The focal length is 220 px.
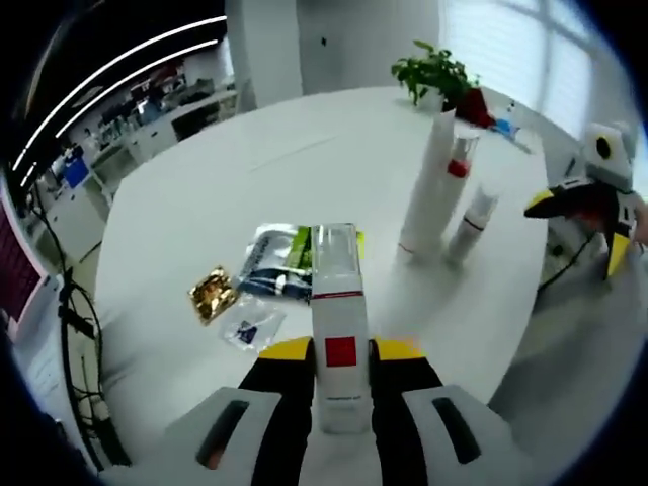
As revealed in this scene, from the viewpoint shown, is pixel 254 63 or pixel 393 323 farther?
pixel 254 63

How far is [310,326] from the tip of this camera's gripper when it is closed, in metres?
0.11

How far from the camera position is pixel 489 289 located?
0.23m

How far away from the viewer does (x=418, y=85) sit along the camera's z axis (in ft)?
2.30

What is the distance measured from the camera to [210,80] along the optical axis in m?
2.39

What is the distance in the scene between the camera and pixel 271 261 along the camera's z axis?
277 millimetres

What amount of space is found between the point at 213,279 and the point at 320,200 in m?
0.21

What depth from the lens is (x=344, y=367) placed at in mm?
95

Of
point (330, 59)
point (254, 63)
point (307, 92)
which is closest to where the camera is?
point (254, 63)

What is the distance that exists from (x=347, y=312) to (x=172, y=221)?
419mm

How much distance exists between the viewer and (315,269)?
0.12 m

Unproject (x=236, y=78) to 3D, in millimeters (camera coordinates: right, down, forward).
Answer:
(-1297, -2297, 2169)

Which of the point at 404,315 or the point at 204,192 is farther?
the point at 204,192

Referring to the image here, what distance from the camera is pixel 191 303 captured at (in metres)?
0.24

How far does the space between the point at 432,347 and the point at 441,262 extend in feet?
0.39

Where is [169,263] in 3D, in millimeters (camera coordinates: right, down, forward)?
(-263, 36, 284)

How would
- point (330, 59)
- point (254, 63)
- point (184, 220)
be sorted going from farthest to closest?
1. point (330, 59)
2. point (254, 63)
3. point (184, 220)

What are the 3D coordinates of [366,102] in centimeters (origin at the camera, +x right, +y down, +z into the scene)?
(17.6, -65.3, 84.9)

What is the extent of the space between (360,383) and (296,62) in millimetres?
3238

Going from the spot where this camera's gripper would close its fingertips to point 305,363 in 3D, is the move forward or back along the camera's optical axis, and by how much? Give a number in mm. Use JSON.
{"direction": "back", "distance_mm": 42}

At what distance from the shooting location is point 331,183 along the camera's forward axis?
0.39m

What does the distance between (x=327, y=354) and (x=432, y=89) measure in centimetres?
103.8

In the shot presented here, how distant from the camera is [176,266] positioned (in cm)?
28.0

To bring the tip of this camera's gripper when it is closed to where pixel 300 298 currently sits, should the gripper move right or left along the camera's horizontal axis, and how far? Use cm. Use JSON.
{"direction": "left", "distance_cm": 3.1}

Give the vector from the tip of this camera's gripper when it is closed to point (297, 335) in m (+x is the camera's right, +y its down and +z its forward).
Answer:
(-0.031, 0.051, 0.091)

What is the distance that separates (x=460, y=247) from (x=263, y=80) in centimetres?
291.8

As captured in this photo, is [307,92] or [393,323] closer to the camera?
[393,323]
